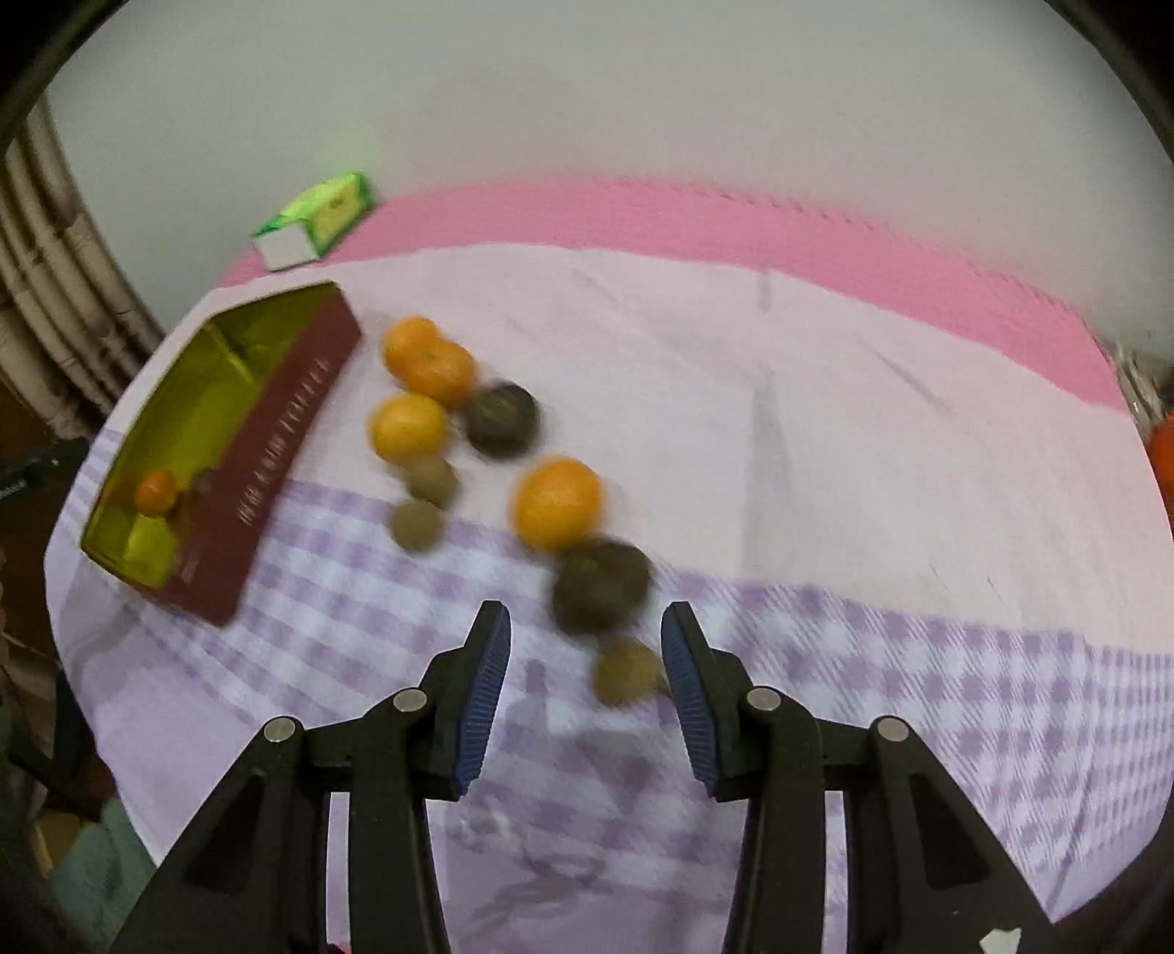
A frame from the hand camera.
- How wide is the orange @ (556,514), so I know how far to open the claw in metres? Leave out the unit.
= 0.03
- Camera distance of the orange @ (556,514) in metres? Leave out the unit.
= 0.17
